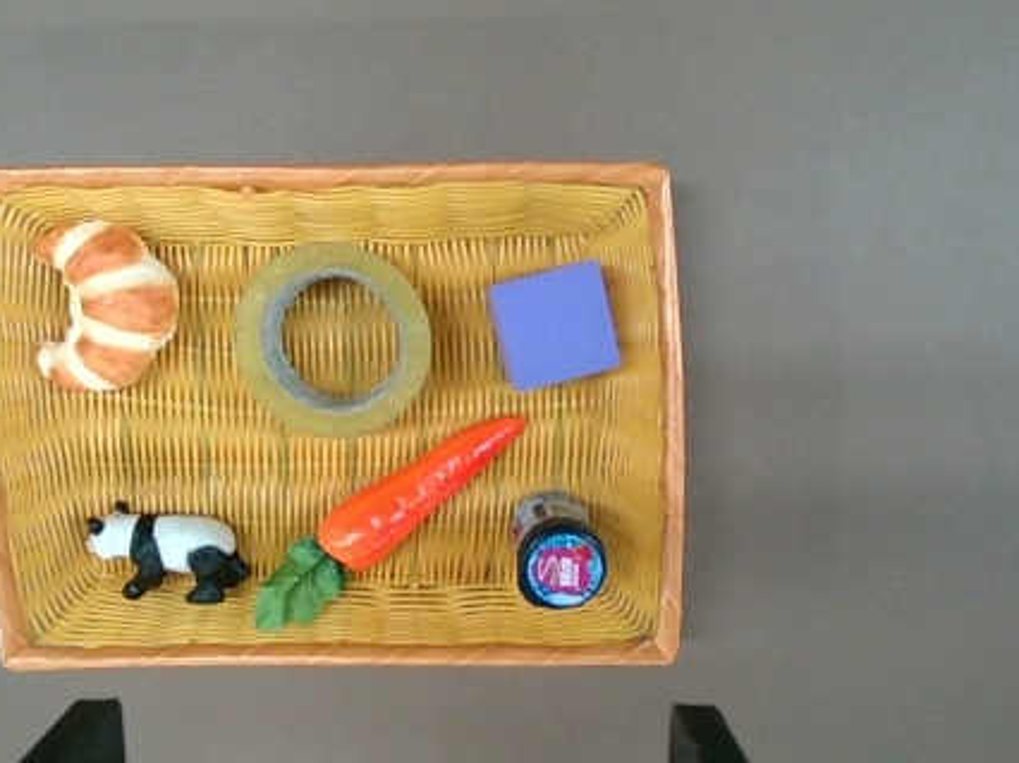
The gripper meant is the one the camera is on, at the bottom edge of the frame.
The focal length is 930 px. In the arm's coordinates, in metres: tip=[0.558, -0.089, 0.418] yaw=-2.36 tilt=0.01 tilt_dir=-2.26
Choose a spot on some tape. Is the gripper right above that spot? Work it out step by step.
Tape: pixel (333, 417)
Where the gripper would land: (434, 456)
Offset right in the picture ~ -0.059 m
Offset up in the picture ~ 0.026 m
Picture right, in the arm's axes = (cos(yaw), sin(yaw)) = (cos(-2.36), sin(-2.36)) = (-0.710, -0.704)
Picture up, in the arm's axes = (-sin(yaw), cos(yaw)) = (0.704, -0.710)
Move = offset right * picture right + offset up * picture up = -0.059 * (-0.710, -0.704) + 0.026 * (0.704, -0.710) = (0.060, 0.023) m
Goal = tip + move = (0.558, -0.089) + (0.060, 0.023) = (0.618, -0.066) m
Length of the move = sqrt(0.060**2 + 0.023**2) = 0.064 m
Lined up (within 0.02 m)? 0.064 >= 0.02, so no
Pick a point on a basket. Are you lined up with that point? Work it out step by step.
Basket: pixel (185, 441)
Where the gripper would land: (434, 456)
Offset right in the picture ~ -0.156 m
Offset up in the picture ~ 0.010 m
Picture right, in the arm's axes = (cos(yaw), sin(yaw)) = (cos(-2.36), sin(-2.36)) = (-0.710, -0.704)
Picture up, in the arm's axes = (-sin(yaw), cos(yaw)) = (0.704, -0.710)
Move = offset right * picture right + offset up * picture up = -0.156 * (-0.710, -0.704) + 0.010 * (0.704, -0.710) = (0.118, 0.103) m
Goal = tip + move = (0.558, -0.089) + (0.118, 0.103) = (0.676, 0.014) m
Length of the move = sqrt(0.118**2 + 0.103**2) = 0.157 m
Lined up (within 0.02 m)? 0.157 >= 0.02, so no
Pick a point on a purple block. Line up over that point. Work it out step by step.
Purple block: pixel (556, 333)
Where the gripper would land: (434, 456)
Offset right in the picture ~ 0.069 m
Offset up in the picture ~ 0.072 m
Picture right, in the arm's axes = (cos(yaw), sin(yaw)) = (cos(-2.36), sin(-2.36)) = (-0.710, -0.704)
Picture up, in the arm's axes = (-sin(yaw), cos(yaw)) = (0.704, -0.710)
Move = offset right * picture right + offset up * picture up = 0.069 * (-0.710, -0.704) + 0.072 * (0.704, -0.710) = (0.002, -0.100) m
Goal = tip + move = (0.558, -0.089) + (0.002, -0.100) = (0.560, -0.189) m
Length of the move = sqrt(0.002**2 + (-0.100)**2) = 0.100 m
Lined up to begin with (within 0.02 m)? 0.100 >= 0.02, so no
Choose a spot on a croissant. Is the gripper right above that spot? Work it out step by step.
Croissant: pixel (125, 297)
Where the gripper would land: (434, 456)
Offset right in the picture ~ -0.171 m
Offset up in the picture ~ 0.098 m
Picture right, in the arm's axes = (cos(yaw), sin(yaw)) = (cos(-2.36), sin(-2.36)) = (-0.710, -0.704)
Picture up, in the arm's axes = (-sin(yaw), cos(yaw)) = (0.704, -0.710)
Move = offset right * picture right + offset up * picture up = -0.171 * (-0.710, -0.704) + 0.098 * (0.704, -0.710) = (0.190, 0.051) m
Goal = tip + move = (0.558, -0.089) + (0.190, 0.051) = (0.748, -0.038) m
Length of the move = sqrt(0.190**2 + 0.051**2) = 0.197 m
Lined up (within 0.02 m)? 0.197 >= 0.02, so no
